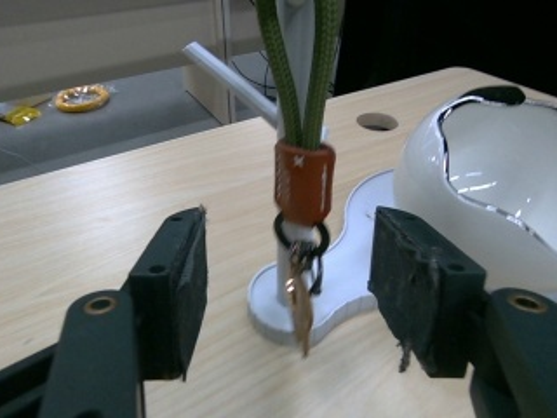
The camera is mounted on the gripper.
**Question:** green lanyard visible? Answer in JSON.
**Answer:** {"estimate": true}

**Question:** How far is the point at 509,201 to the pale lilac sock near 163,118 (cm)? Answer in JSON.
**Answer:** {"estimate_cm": null}

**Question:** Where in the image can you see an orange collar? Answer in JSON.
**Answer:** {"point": [305, 182]}

